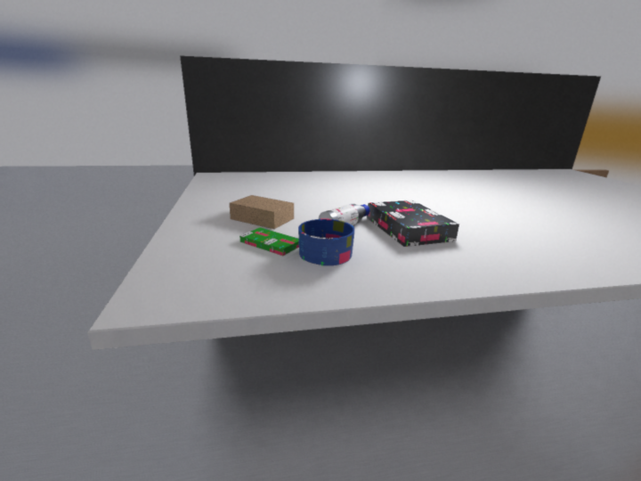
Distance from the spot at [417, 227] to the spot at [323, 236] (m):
0.187
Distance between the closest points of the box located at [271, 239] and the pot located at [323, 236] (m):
0.007
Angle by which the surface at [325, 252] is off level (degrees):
88
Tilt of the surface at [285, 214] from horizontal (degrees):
90
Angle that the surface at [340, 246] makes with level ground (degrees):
88
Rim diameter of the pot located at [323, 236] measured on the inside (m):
0.097
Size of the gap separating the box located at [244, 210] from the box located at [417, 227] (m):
0.179
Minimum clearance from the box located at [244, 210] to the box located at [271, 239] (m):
0.035
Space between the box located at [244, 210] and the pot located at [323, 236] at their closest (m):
0.113
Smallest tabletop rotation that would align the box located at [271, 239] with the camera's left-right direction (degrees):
33
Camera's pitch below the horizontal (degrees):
23
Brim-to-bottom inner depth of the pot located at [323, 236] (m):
0.050
